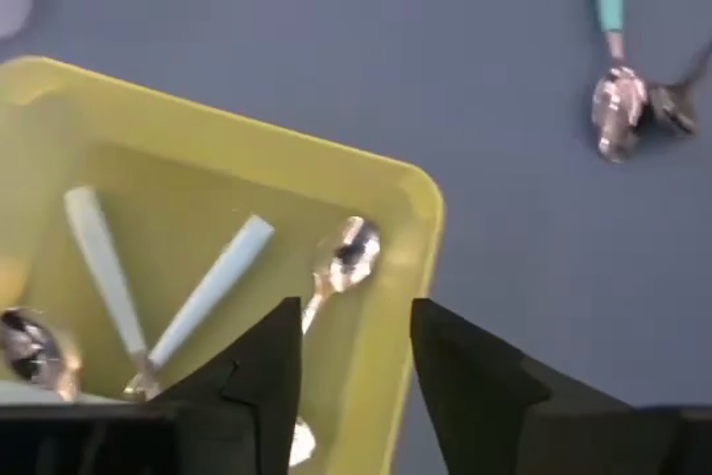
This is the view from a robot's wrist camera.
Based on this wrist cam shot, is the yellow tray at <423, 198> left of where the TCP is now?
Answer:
Nope
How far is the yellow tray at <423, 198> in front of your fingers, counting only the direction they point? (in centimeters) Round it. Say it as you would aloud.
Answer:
Eight centimetres
